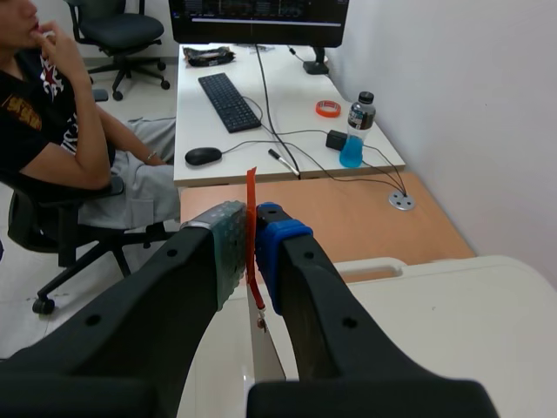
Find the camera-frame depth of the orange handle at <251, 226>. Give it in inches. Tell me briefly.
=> It's about 4.9 in away.
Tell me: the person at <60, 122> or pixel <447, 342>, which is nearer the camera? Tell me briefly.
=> That would be pixel <447, 342>.
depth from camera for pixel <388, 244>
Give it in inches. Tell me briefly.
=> Around 32.2 in.
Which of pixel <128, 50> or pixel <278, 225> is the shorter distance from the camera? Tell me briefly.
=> Pixel <278, 225> is closer to the camera.
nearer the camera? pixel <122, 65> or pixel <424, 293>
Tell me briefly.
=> Should be pixel <424, 293>.
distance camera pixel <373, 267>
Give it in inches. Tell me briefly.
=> It's roughly 20.3 in from the lens.
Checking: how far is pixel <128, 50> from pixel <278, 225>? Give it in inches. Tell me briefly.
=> Looks like 112.2 in.
